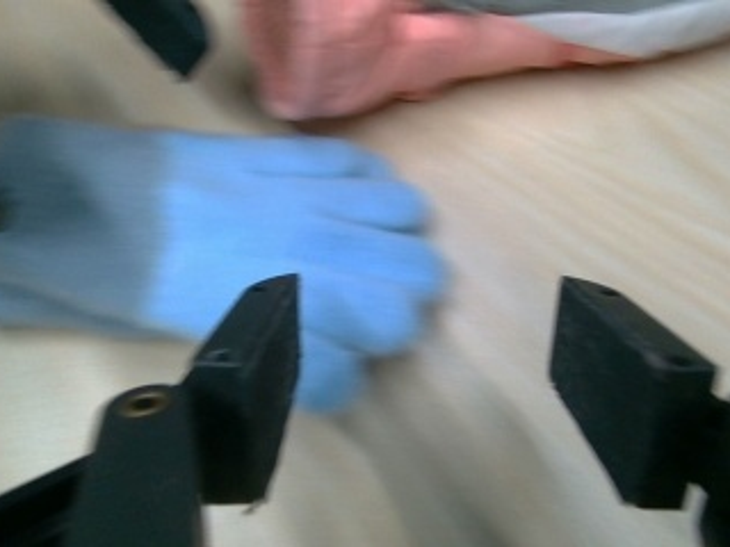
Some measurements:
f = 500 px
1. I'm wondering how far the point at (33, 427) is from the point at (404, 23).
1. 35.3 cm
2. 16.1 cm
2
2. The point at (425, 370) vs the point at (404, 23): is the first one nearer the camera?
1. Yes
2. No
1
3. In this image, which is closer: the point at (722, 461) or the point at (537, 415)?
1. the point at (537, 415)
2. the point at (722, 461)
2
